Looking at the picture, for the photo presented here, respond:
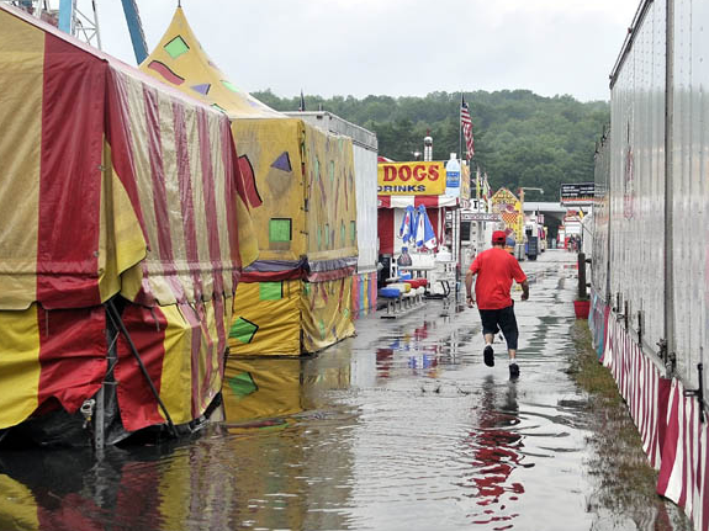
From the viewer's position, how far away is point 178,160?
438 inches

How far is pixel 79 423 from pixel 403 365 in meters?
7.55

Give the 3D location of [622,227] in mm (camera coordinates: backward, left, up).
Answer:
(-13155, -3001, 429)

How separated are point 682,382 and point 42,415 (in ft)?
17.0

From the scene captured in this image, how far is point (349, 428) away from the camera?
1103 cm

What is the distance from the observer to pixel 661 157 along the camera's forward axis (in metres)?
8.73

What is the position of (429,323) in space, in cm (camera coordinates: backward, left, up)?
(-2509, -160, -123)

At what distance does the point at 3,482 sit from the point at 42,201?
236 cm

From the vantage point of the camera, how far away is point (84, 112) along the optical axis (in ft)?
31.1

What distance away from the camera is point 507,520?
24.3ft

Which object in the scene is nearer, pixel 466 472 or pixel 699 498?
pixel 699 498

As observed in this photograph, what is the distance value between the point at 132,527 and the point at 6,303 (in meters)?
3.09

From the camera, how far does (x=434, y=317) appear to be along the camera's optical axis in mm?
27182

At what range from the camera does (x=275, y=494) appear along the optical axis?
8086 millimetres

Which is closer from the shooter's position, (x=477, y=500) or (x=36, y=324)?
(x=477, y=500)

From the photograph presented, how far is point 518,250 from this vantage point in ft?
248

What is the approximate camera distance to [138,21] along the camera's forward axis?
60.1 metres

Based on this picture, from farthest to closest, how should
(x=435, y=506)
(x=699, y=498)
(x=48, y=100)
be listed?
(x=48, y=100) > (x=435, y=506) > (x=699, y=498)

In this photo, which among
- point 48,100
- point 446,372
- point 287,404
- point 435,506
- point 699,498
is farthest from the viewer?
point 446,372

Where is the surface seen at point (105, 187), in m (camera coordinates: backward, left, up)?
(-9.59, 2.01, 0.63)

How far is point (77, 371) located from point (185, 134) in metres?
2.94

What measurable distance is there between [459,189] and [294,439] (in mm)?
26550

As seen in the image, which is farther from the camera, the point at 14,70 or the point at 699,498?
the point at 14,70
